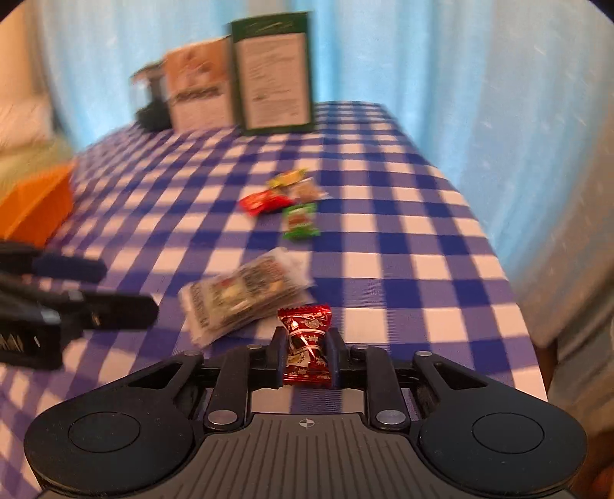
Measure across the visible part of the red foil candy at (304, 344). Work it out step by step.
Physical size ≈ 4.1 cm
Endpoints: (304, 306), (304, 383)
Size in pixels = 383 - 306 = 77 px
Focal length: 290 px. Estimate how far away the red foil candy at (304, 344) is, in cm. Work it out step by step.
Depth = focal length · physical size / size in pixels = 290 · 4.1 / 77 = 15.4 cm
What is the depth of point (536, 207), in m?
0.647
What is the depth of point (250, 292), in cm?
18.2
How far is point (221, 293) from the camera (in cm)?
18.1
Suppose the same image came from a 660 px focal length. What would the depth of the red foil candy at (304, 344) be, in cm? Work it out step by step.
Depth = focal length · physical size / size in pixels = 660 · 4.1 / 77 = 35.1 cm
